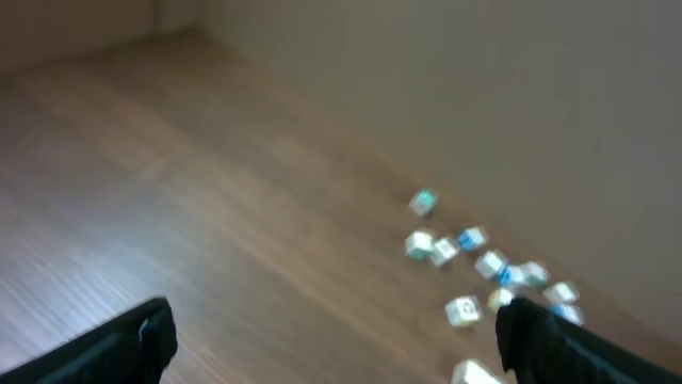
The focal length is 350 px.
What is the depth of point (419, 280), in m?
0.529
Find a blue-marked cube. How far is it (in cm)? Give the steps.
Pixel: (422, 204)
Edge pixels: (414, 212), (433, 193)
Apparent size = sqrt((433 - 414)**2 + (212 - 193)**2) = 27 px
Physical size ~ 4.8 cm
Distance = focal length * physical size / apparent size = 350 * 4.8 / 27 = 62.2 cm
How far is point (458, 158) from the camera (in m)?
0.681
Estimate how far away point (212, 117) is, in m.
0.581
